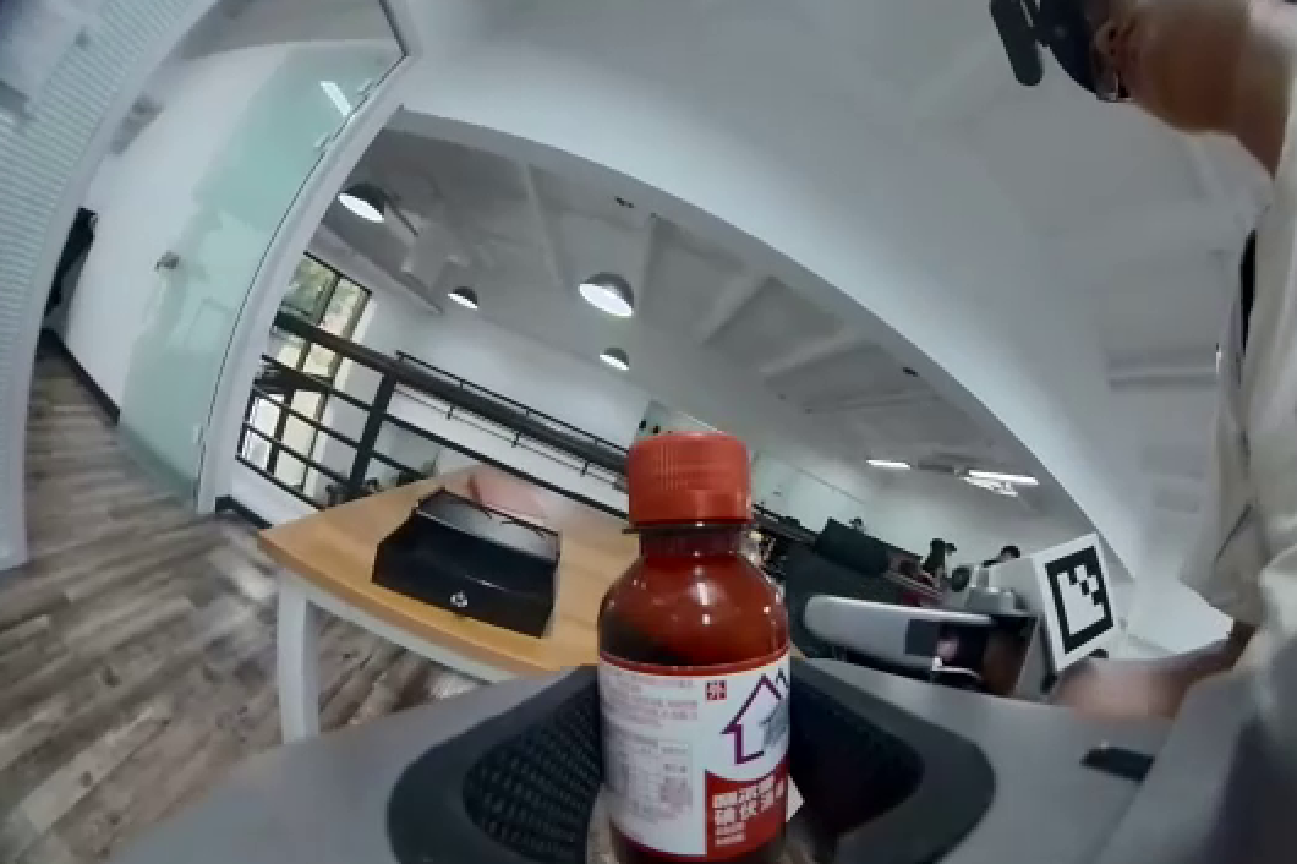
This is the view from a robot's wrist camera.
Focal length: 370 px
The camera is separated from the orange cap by 9.3 centimetres.
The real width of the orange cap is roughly 3.1 centimetres.
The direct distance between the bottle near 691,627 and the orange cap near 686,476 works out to 3.7 centimetres.
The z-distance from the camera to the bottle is 8.3 centimetres.
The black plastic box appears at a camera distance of 51.3 centimetres.
